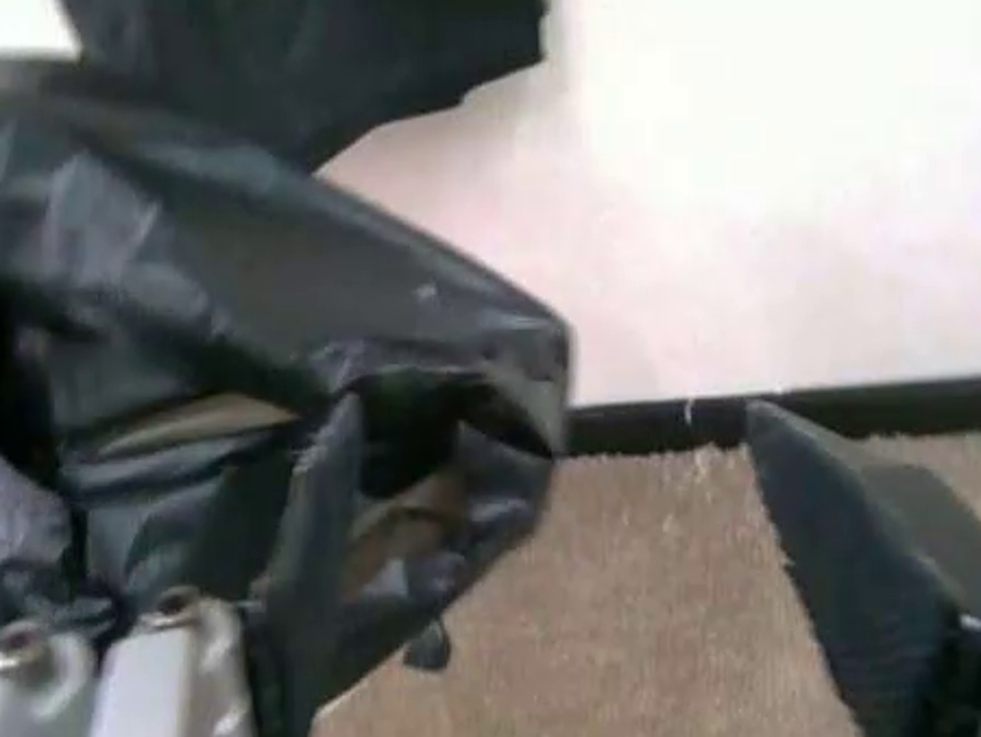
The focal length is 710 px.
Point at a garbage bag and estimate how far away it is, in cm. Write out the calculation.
Pixel: (304, 29)
Edge pixels: (79, 39), (539, 39)
Span in pixels = 539 - 79 = 460 px
True span ≈ 27.1 cm
Depth = focal length · true span / span in pixels = 710 · 27.1 / 460 = 41.8 cm
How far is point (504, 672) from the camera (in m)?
0.639
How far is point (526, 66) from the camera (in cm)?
43.1
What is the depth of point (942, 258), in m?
0.509
